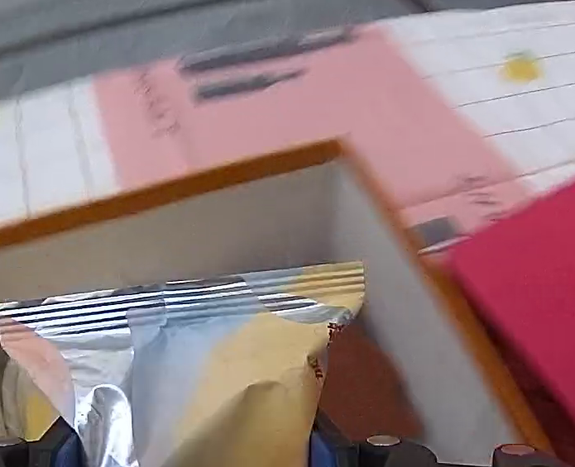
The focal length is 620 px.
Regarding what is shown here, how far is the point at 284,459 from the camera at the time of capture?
0.112m

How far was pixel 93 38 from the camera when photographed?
1319 mm

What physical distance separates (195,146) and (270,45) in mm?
142

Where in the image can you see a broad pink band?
(280, 104)

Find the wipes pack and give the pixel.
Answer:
(188, 369)

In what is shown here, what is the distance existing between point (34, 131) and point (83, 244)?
0.224m

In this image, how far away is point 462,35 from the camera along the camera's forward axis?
53.5 cm

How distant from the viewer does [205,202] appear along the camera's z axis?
0.264m

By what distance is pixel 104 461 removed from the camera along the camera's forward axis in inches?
4.17

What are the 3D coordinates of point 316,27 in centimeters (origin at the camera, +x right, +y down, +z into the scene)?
(7.3, -45.8, 133.5)

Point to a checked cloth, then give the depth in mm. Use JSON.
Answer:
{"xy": [568, 104], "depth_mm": 476}

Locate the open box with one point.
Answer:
(371, 221)

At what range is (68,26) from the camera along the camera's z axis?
136.2 cm

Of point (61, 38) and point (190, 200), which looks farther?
point (61, 38)

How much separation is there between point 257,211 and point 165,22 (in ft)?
3.958

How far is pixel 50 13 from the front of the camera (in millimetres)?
1407

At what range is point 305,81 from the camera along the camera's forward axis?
0.478 meters

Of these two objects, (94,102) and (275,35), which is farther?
(275,35)

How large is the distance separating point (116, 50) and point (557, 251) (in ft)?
4.057

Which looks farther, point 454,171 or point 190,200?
point 454,171

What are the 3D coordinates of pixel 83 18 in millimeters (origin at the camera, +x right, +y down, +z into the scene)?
(-479, -529, 1382)
